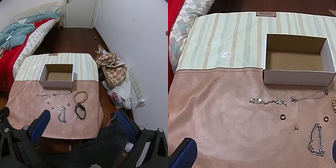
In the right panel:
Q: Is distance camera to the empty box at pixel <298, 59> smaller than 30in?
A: yes
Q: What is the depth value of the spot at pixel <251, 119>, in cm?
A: 39.3cm
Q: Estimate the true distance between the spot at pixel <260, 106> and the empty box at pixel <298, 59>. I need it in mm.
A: 185mm
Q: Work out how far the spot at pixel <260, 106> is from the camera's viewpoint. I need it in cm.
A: 40.8cm
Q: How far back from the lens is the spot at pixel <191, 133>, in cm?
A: 38.1cm
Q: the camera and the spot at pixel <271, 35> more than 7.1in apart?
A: yes
